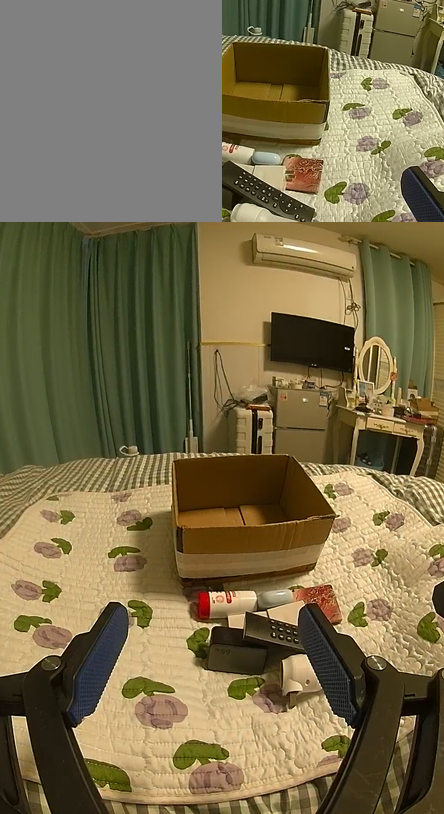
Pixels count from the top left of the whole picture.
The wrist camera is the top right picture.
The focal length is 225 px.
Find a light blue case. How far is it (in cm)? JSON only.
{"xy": [266, 158], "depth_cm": 35.3}
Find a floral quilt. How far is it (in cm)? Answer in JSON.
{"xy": [382, 147], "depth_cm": 39.6}
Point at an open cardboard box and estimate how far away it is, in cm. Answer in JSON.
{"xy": [269, 111], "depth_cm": 35.5}
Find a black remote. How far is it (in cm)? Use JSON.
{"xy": [265, 192], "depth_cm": 29.2}
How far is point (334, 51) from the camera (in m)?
0.719
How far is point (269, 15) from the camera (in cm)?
238.0
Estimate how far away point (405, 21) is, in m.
1.774
